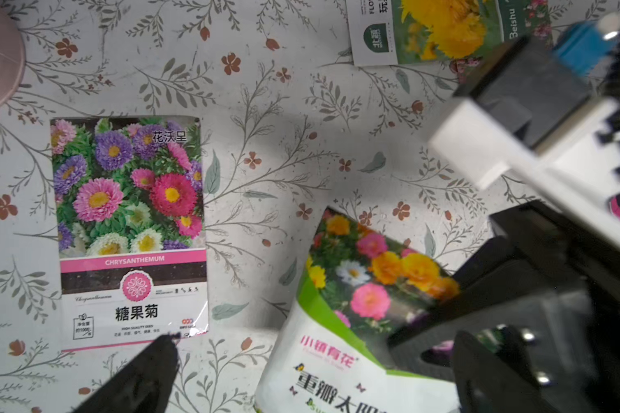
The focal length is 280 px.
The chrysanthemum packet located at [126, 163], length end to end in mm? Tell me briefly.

174 mm, roughly.

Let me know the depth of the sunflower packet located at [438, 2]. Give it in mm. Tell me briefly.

265 mm, roughly.

